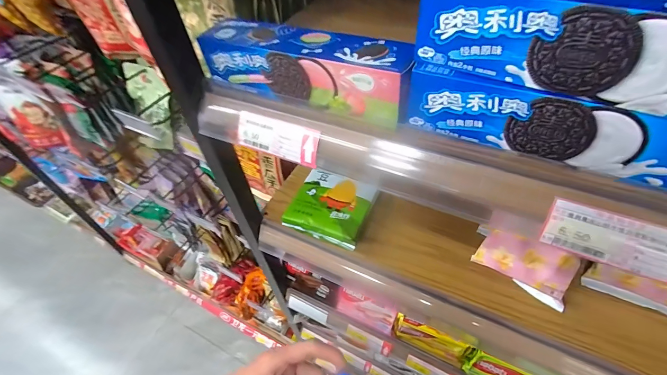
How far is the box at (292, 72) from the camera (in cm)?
30.6
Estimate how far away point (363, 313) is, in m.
0.635
